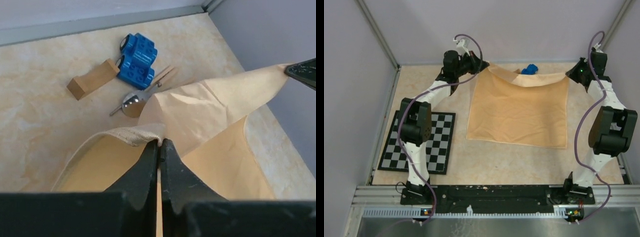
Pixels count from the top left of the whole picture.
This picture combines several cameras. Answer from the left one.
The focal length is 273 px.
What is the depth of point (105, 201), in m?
0.033
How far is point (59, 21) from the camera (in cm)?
40.7
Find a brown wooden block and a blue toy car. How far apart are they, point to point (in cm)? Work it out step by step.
Brown wooden block: at (92, 80), depth ≈ 38.2 cm
Blue toy car: at (137, 60), depth ≈ 42.8 cm
Offset across the image ≈ 6.9 cm
Depth offset = 42.8 - 38.2 = 4.6 cm
Distance = √(offset across the image² + depth offset²) = √(6.9² + 4.6²) = 8.3 cm
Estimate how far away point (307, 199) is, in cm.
62.2
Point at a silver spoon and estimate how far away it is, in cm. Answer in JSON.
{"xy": [131, 100], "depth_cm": 42.2}
